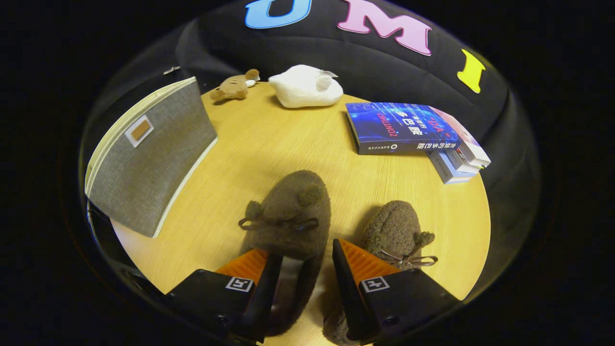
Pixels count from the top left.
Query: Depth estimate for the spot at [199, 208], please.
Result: Estimated at 20.6 cm.
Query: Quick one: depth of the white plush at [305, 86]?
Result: 30.8 cm from the camera.
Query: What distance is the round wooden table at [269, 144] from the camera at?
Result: Roughly 29.5 cm.
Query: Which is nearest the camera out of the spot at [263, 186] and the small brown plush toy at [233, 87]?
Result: Pretty sure it's the spot at [263, 186].
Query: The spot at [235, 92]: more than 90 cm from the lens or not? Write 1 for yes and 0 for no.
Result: 0
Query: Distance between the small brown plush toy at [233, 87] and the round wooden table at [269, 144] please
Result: About 32.0 cm.
